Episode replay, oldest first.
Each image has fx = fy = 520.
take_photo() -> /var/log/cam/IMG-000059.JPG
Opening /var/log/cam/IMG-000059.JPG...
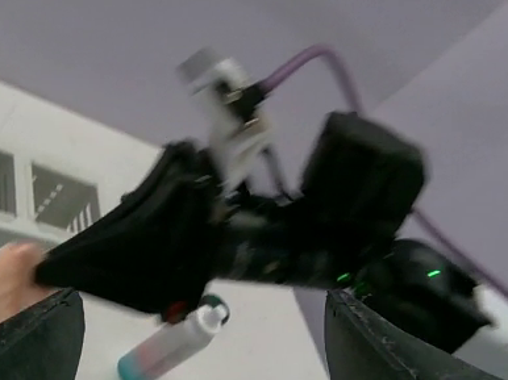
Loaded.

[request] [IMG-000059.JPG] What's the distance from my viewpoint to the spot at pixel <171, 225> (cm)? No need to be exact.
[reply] About 30 cm from the camera.
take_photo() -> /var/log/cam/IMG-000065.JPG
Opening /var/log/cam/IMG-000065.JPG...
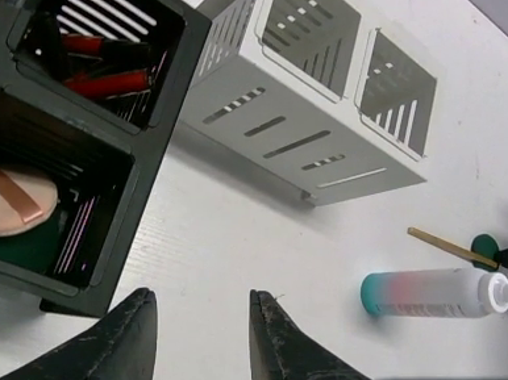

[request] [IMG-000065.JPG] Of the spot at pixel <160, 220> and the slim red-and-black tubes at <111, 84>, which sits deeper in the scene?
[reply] the spot at pixel <160, 220>
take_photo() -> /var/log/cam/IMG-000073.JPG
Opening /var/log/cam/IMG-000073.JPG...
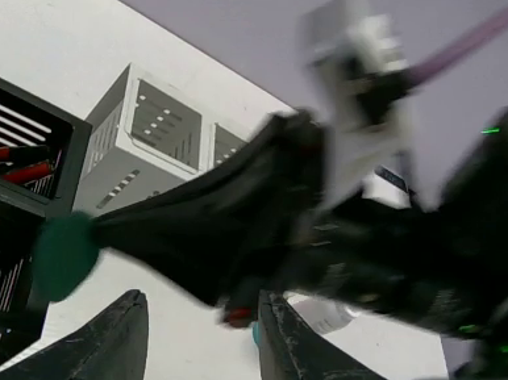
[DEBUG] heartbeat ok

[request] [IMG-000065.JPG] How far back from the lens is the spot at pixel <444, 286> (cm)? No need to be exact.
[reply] That's 46 cm.
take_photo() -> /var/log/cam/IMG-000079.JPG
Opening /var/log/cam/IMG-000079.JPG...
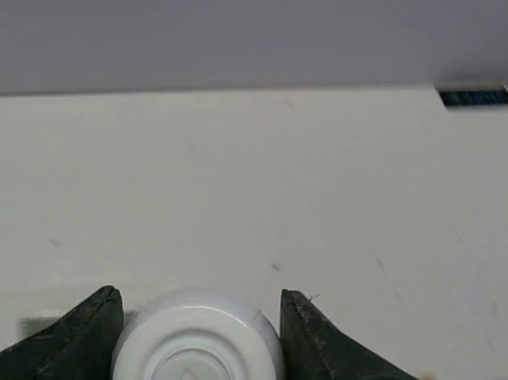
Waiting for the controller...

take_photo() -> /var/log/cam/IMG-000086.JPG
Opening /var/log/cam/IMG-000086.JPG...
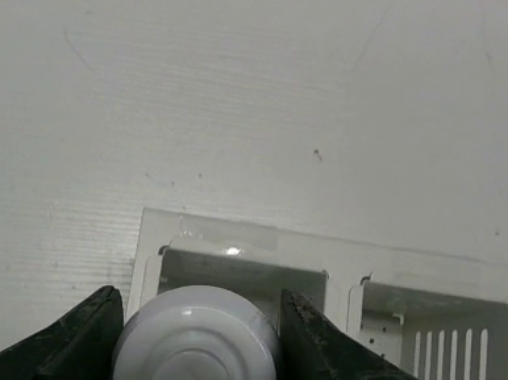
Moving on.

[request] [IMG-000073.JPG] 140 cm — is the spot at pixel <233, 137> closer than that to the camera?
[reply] Yes
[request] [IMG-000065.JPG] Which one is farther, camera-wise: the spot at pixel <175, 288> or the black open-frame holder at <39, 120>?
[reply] The spot at pixel <175, 288> is further away.
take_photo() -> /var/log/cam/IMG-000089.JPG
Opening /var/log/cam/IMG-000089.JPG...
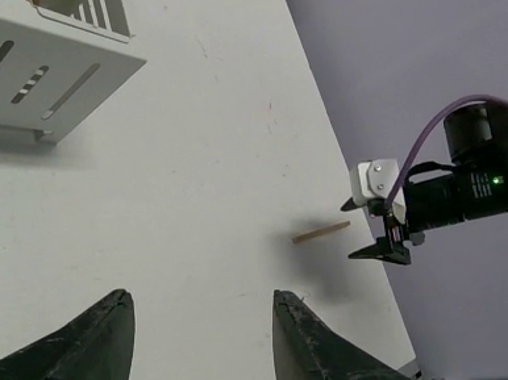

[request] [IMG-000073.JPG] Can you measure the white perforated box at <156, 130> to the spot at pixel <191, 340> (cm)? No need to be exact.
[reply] Roughly 23 cm in a straight line.
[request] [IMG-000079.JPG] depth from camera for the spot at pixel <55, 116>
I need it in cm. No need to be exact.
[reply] 52 cm from the camera.
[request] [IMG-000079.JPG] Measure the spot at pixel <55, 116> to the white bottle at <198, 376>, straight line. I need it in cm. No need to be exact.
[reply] Estimated: 47 cm.
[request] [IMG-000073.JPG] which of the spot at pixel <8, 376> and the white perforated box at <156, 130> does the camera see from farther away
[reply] I think the white perforated box at <156, 130>.
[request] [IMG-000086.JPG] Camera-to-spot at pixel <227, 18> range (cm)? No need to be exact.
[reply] 41 cm from the camera.
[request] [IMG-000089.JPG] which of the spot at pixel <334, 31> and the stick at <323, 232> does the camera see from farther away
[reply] The spot at pixel <334, 31> is further.
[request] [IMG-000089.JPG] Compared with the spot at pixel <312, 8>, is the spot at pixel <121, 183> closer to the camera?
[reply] Yes
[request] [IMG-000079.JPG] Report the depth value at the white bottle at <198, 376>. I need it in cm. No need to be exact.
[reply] Roughly 11 cm.
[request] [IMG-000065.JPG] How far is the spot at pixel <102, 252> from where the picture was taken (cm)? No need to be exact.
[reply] Estimated at 25 cm.
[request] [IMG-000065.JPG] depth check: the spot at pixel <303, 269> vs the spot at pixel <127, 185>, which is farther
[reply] It's the spot at pixel <303, 269>.
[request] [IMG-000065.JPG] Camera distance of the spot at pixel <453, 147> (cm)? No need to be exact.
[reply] Approximately 67 cm.
